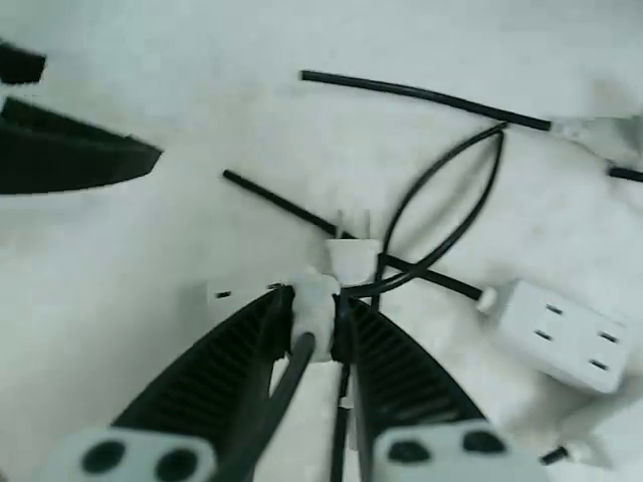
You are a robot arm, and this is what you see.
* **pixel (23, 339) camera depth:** 20.1 cm
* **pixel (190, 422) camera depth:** 8.3 cm
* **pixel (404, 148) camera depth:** 23.1 cm
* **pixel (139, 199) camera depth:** 22.1 cm
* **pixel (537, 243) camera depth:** 21.5 cm
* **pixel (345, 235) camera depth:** 21.3 cm
